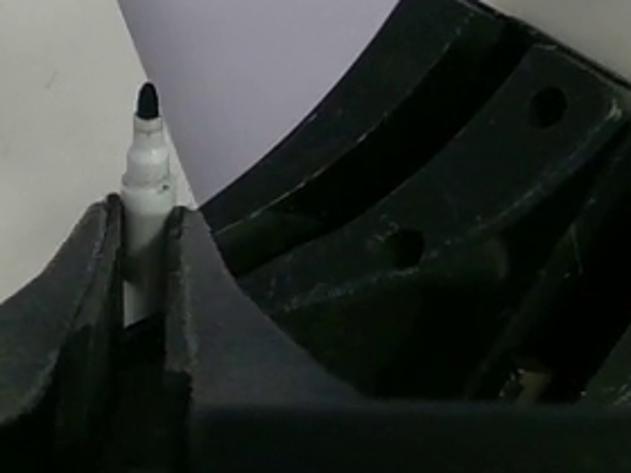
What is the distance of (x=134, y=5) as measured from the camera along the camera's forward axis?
741mm

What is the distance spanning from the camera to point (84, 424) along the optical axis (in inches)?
4.19

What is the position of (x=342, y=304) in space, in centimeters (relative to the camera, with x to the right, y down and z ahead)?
(0.4, 1.1, 14.9)

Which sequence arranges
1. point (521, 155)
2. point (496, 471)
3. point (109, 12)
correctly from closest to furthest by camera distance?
point (496, 471)
point (521, 155)
point (109, 12)

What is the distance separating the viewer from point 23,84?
0.577m

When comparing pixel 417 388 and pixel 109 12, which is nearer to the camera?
pixel 417 388

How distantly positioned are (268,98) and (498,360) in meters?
0.591

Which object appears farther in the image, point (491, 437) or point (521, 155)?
point (521, 155)

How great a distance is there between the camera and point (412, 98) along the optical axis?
168 millimetres

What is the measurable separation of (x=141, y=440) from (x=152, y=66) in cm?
63.9

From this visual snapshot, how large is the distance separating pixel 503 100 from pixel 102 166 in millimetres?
514

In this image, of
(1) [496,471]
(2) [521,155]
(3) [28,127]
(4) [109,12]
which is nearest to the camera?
(1) [496,471]

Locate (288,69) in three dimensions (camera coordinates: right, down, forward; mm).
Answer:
(-22, -137, 719)

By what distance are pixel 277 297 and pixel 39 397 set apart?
7.7cm

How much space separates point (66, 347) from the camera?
8.9cm

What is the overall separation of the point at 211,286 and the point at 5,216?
1.525 feet

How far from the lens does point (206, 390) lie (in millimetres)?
77

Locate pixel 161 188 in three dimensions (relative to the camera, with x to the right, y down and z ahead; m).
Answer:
(-0.025, -0.008, 0.140)

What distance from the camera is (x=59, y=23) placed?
2.055 ft

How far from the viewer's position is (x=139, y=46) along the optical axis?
0.757 meters

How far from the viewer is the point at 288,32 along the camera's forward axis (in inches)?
27.91

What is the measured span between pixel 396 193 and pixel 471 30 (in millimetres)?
37
